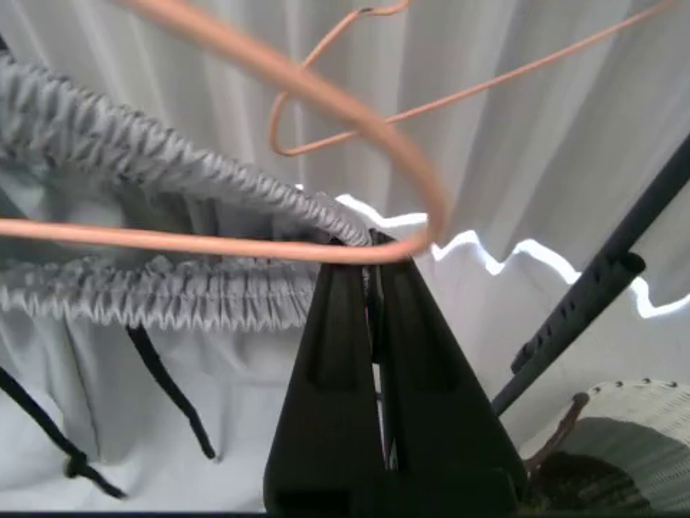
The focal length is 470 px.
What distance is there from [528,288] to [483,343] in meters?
0.23

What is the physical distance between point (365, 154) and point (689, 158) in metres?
0.94

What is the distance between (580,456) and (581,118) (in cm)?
68.0

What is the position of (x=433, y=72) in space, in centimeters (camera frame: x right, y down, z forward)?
(19.4, -41.0, 102.6)

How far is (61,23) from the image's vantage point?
1.24 meters

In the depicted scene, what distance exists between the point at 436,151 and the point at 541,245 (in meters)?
0.43

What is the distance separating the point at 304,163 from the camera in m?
1.31

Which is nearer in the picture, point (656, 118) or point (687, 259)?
point (656, 118)

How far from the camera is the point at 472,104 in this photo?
1.03 meters

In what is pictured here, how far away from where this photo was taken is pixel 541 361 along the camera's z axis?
1.994 feet

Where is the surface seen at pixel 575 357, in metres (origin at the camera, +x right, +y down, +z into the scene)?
(0.590, 0.252, 1.205)

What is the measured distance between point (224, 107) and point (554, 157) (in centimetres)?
87.8

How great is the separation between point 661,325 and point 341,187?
96.1 centimetres

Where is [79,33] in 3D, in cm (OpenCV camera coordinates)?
(-74.4, -63.2, 125.6)

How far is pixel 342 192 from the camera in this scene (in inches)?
55.57

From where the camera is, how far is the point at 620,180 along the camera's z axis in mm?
1084

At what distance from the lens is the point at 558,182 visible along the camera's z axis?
112.8 centimetres

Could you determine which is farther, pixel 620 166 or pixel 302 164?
pixel 302 164

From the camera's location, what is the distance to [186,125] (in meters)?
1.36

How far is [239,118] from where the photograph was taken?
1.32 m
